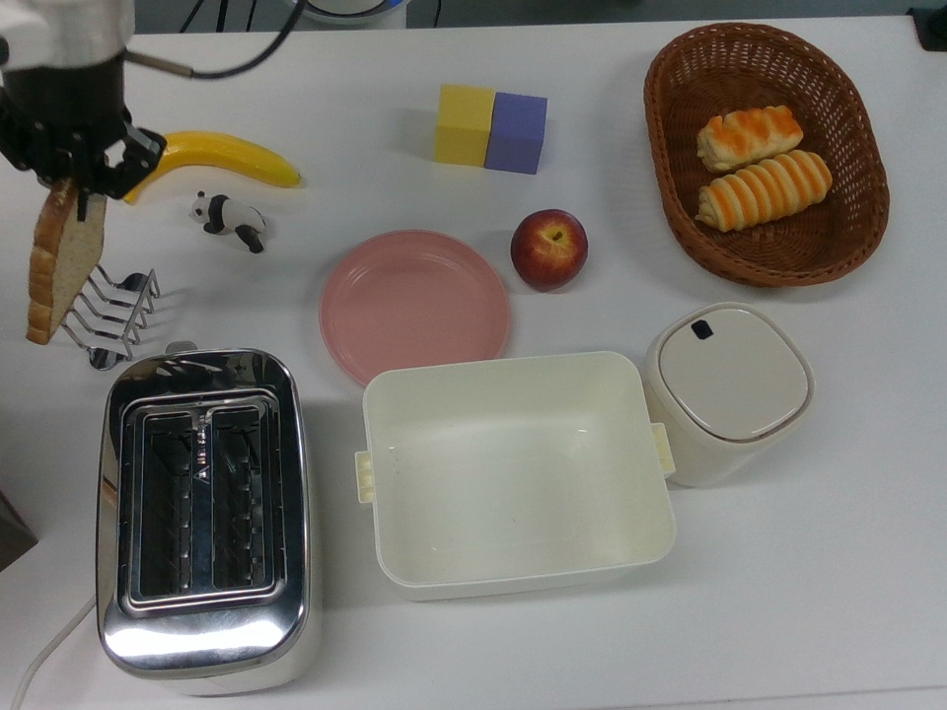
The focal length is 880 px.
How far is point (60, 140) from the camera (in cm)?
60.9
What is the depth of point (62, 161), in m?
0.651
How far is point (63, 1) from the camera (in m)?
0.478
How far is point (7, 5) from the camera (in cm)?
47.8
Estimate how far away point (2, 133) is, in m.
0.611
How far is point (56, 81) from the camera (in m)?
0.531
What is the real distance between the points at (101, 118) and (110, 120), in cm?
1.6
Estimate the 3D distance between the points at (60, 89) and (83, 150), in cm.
6.9
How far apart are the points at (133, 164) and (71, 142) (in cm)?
4.2
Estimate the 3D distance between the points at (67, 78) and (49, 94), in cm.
1.8
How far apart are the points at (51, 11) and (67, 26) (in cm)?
1.2
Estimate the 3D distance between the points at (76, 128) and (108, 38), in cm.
9.8
